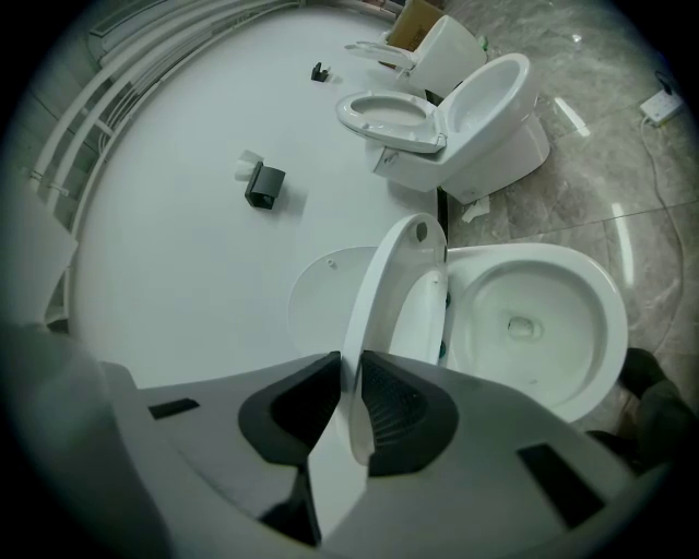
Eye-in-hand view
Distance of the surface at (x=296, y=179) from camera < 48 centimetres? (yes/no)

No.

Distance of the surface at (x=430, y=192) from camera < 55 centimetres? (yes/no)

No.

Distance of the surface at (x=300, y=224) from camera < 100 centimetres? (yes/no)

Yes.

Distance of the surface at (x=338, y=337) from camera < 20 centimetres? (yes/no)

No.

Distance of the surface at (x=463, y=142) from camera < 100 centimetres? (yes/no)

Yes.

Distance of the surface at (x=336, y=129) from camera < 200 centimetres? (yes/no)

Yes.

